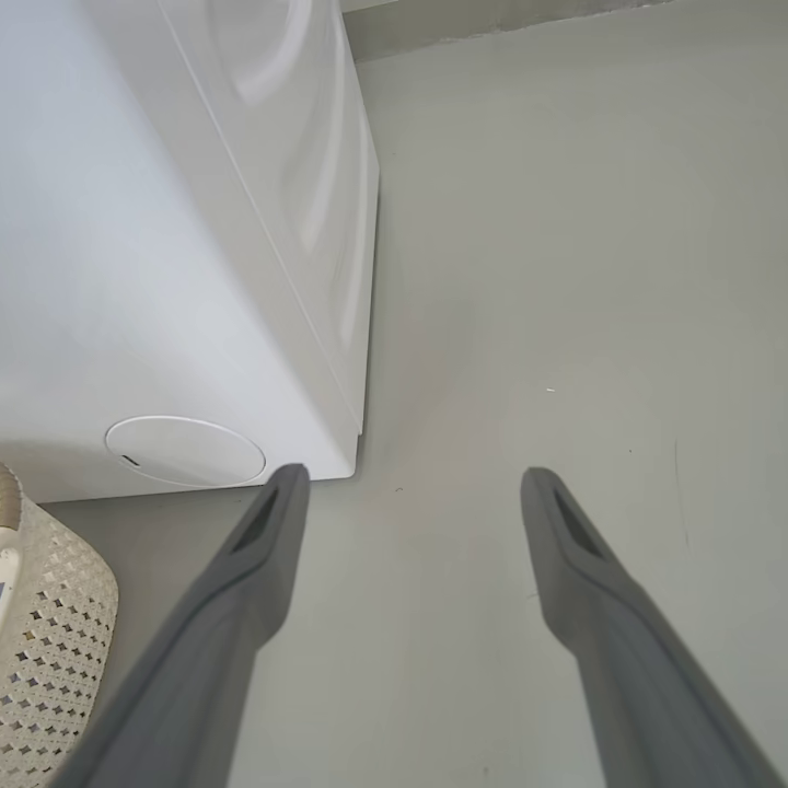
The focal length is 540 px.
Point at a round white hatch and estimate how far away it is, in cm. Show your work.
Pixel: (185, 451)
Edge pixels: (104, 442), (266, 462)
Size in pixels = √((266 − 104)² + (462 − 442)²) = 163 px
Physical size ≈ 10.7 cm
Distance from the camera = focal length × physical size / size in pixels = 540 × 10.7 / 163 = 35.4 cm
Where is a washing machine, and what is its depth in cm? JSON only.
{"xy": [27, 241], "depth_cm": 21.8}
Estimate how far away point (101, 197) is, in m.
0.202
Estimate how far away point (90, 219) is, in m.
0.210
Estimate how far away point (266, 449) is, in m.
0.364
